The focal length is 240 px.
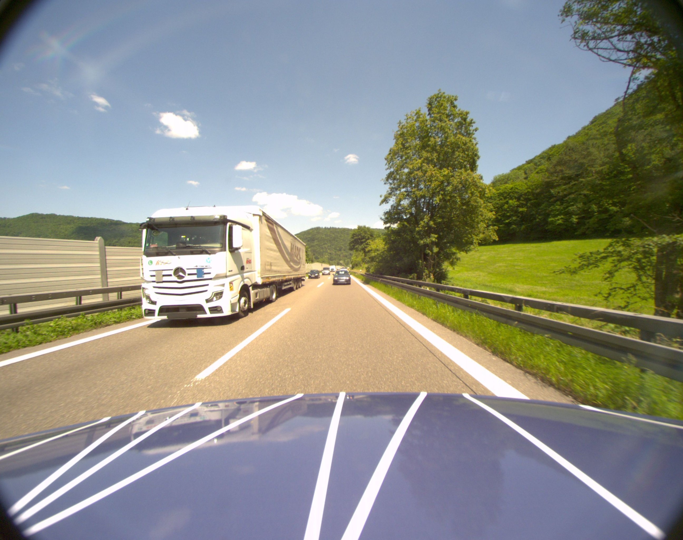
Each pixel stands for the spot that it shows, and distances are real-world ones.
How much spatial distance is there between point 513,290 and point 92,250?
34.9 m

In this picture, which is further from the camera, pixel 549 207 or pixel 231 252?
pixel 549 207

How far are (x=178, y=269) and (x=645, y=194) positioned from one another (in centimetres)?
1250

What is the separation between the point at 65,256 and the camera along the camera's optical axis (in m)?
9.25

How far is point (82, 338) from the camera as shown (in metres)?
6.39

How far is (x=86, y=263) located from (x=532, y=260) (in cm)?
6244

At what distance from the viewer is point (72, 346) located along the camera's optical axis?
5721mm

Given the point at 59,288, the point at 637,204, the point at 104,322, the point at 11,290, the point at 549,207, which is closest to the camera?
the point at 637,204

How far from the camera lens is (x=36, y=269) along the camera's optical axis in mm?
8522

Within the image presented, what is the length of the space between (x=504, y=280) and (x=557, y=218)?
2295 inches

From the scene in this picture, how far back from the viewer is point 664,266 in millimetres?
5802

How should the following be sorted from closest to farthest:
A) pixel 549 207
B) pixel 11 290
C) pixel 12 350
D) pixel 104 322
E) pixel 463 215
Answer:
pixel 12 350 < pixel 104 322 < pixel 11 290 < pixel 463 215 < pixel 549 207

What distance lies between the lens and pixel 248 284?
27.1 ft

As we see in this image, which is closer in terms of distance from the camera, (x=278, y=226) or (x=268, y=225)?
(x=268, y=225)

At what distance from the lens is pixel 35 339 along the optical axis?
5.63m

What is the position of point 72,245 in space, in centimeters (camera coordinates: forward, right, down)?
(943, -1064, -106)

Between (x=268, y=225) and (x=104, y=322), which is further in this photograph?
(x=268, y=225)

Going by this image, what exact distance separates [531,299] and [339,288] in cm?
1874

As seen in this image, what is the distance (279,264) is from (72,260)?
7990 millimetres

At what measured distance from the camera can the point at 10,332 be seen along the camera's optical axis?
5386 mm

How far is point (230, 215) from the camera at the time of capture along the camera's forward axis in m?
7.61

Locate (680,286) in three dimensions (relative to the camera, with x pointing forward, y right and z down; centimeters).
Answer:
(574, 808, 32)

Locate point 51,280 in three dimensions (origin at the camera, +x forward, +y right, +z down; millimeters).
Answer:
(8913, -10812, 299)
